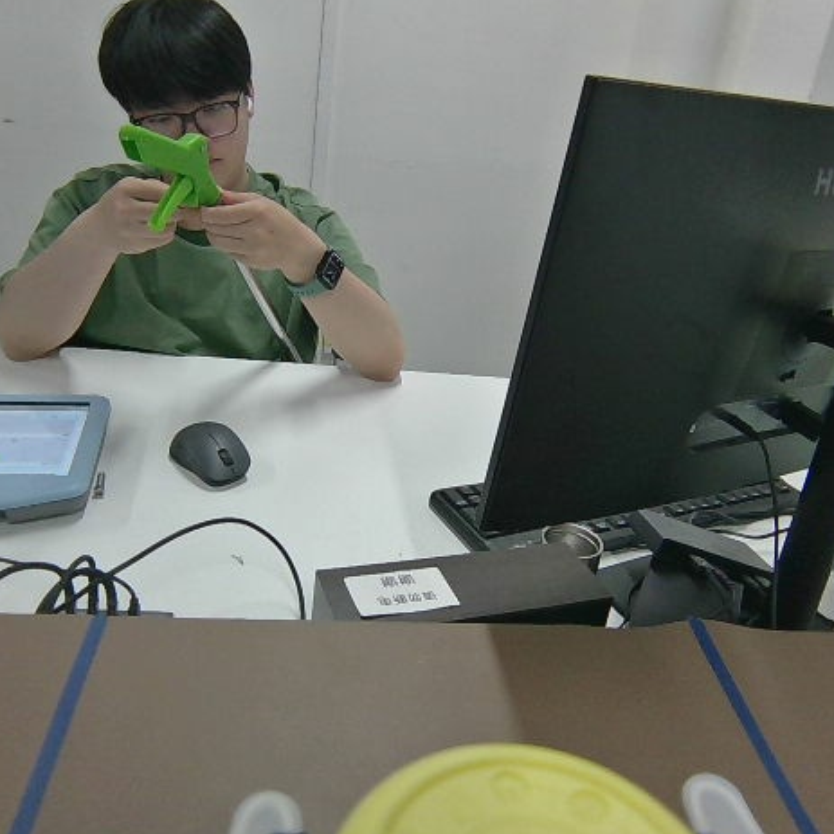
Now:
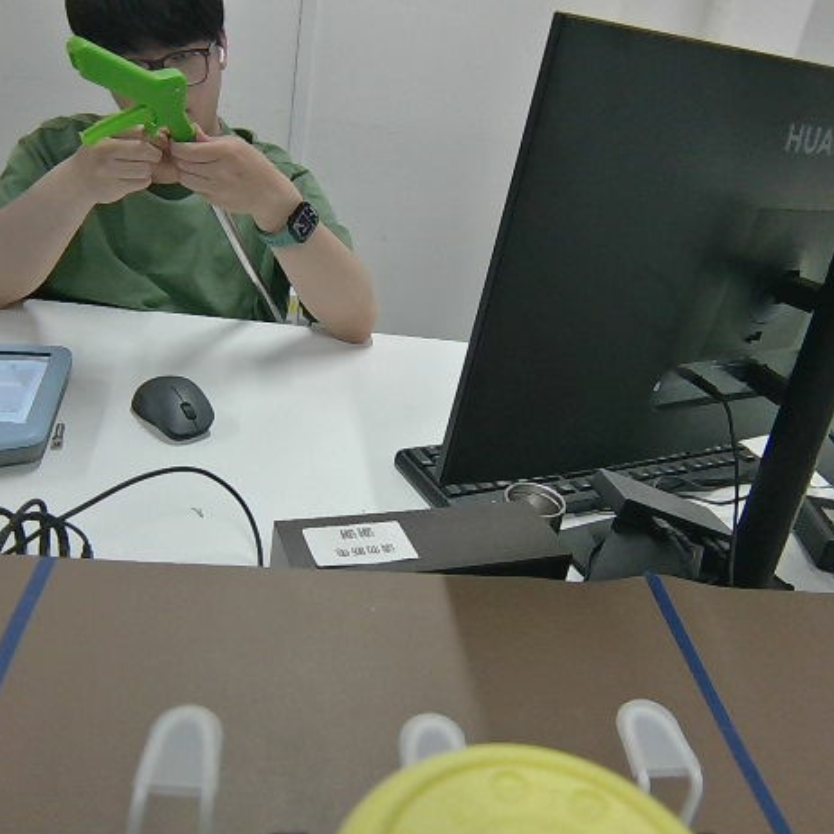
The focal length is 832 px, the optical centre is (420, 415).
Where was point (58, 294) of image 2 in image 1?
[92, 341]
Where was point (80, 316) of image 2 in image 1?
[114, 362]
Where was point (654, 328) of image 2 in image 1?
[689, 372]
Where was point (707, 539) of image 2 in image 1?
[746, 577]
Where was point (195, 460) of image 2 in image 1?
[235, 507]
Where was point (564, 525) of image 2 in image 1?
[602, 564]
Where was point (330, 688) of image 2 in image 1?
[381, 745]
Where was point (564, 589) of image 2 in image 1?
[607, 636]
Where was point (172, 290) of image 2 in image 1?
[203, 334]
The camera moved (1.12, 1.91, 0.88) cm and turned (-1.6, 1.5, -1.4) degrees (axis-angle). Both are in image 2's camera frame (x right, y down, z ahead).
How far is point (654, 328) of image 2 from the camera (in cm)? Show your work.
In image 1: (689, 372)
Lens distortion: small
With the camera's turn undone = (689, 372) rotated by (1.6, -1.5, 1.4) degrees = (667, 355)
Disparity in y = 355 - 328 = 27 px
Pixels from centre = 355 - 415 = -60 px
Depth = (focal length · move down - pixels from centre · move ahead) / disparity = (832 · 1.91 - (-60) · 0.88) / 27 = (1589.12 - (-52.8)) / 27 = 1641.92 / 27 = 60.8 cm
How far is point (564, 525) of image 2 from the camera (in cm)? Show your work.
In image 1: (602, 564)
Lens distortion: small
With the camera's turn undone = (602, 564) rotated by (1.6, -1.5, 1.4) degrees = (575, 543)
Disparity in y = 543 - 525 = 18 px
Pixels from centre = 543 - 415 = 128 px
Depth = (focal length · move down - pixels from centre · move ahead) / disparity = (832 · 1.91 - 128 · 0.88) / 18 = (1589.12 - 112.64) / 18 = 1476.48 / 18 = 82.0 cm
